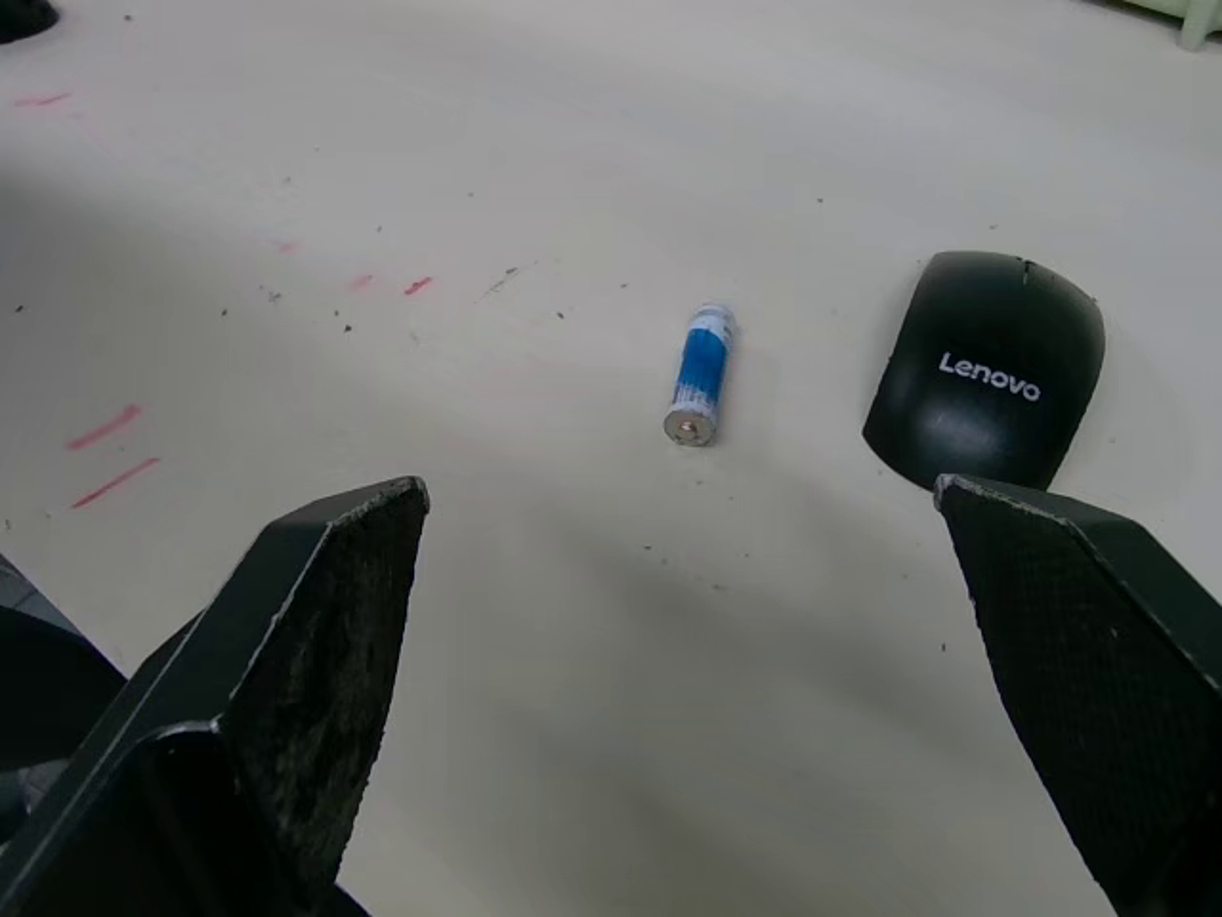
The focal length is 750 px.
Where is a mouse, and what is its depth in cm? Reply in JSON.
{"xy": [995, 363], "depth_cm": 18.8}
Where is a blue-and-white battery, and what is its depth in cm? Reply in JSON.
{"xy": [690, 425], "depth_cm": 19.6}
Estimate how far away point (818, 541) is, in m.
0.179
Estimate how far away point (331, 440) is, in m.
0.198
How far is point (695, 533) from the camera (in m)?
0.180
